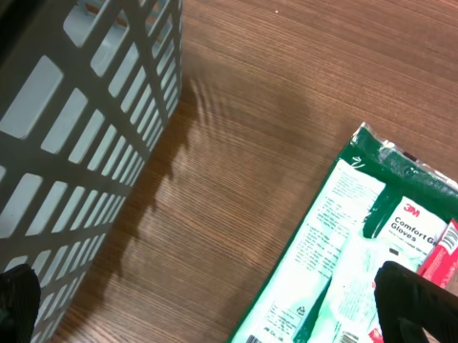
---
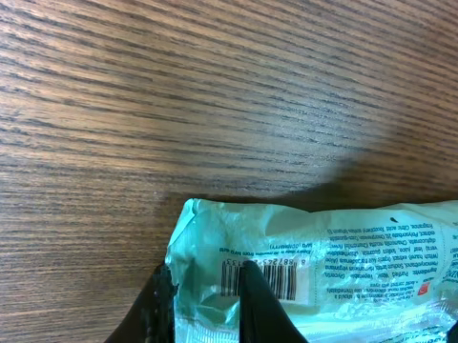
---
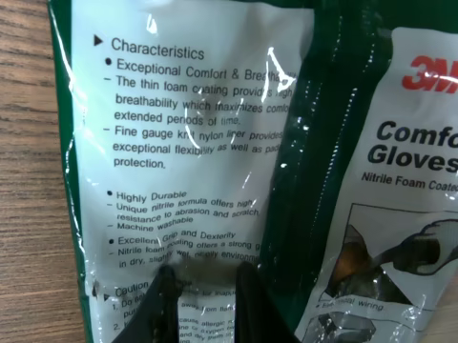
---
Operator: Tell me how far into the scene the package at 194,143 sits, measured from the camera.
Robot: 7.9 cm
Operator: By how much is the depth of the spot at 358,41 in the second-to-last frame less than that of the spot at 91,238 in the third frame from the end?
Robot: 16.0 cm
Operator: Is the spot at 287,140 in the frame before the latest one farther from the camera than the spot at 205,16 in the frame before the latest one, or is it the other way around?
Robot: the spot at 287,140 in the frame before the latest one
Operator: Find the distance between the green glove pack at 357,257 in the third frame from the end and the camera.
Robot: 28.2 cm
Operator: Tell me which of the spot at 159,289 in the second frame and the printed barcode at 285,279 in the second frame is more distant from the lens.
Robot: the printed barcode at 285,279 in the second frame
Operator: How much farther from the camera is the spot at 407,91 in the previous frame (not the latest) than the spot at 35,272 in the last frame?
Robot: 2.9 cm
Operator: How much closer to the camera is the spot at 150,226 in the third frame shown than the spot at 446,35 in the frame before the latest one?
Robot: 3.0 cm
